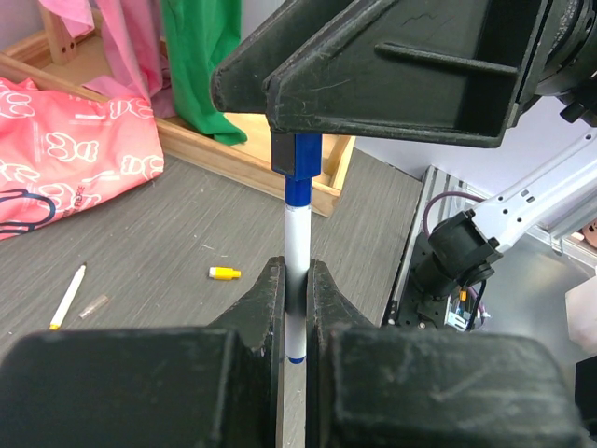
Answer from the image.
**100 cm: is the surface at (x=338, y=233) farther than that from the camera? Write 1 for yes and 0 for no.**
0

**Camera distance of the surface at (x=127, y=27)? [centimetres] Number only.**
49.9

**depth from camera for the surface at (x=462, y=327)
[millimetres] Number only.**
556

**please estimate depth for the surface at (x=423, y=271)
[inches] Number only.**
21.5

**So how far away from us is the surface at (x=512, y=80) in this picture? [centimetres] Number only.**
11.2

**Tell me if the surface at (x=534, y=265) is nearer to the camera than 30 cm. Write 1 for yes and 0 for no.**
0

